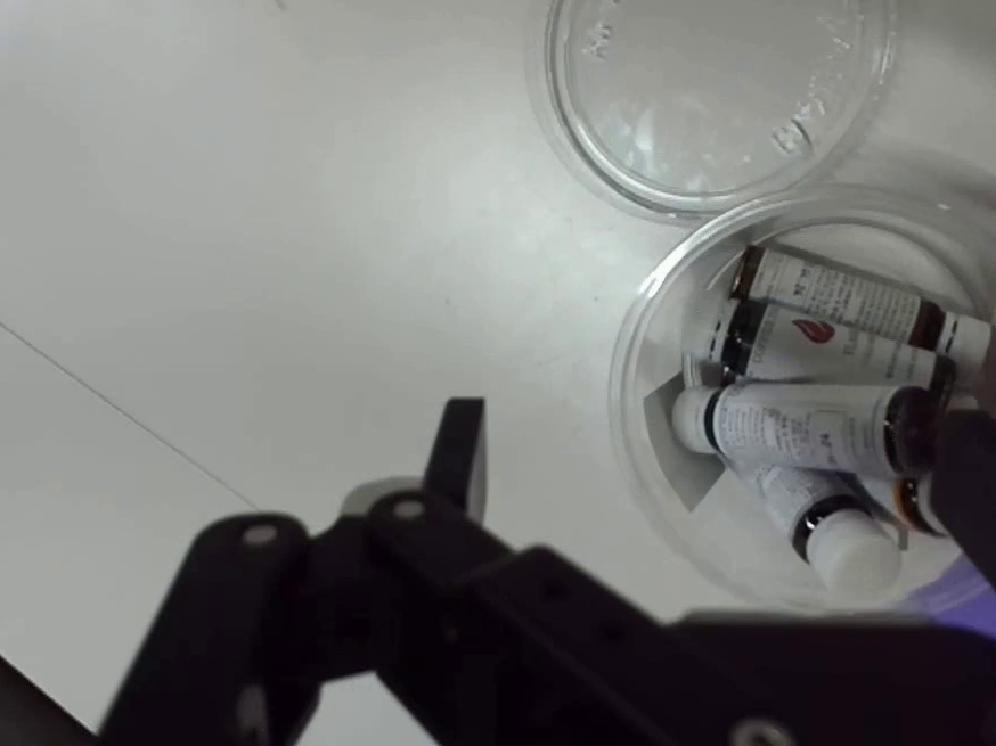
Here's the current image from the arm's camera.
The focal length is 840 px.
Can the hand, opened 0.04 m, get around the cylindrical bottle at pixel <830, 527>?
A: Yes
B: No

A: Yes

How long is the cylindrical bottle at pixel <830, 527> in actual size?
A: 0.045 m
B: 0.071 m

A: 0.045 m

